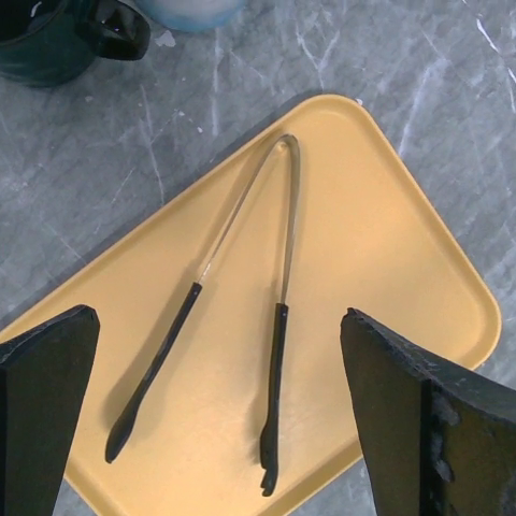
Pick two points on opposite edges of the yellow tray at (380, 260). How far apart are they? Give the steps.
Real span ~ 31.0 cm
Opposite edges: (68, 480), (430, 204)
Span in the image = sqrt((430 - 68)**2 + (480 - 204)**2) = 455 px
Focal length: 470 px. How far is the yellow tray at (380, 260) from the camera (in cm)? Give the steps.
Depth = focal length * real span / span in the image = 470 * 31.0 / 455 = 32.0 cm
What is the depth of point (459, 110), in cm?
32.4
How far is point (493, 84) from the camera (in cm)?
32.4
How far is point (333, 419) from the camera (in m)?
0.334
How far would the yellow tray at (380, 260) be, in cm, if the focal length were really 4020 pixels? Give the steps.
Depth = focal length * real span / span in the image = 4020 * 31.0 / 455 = 273.9 cm
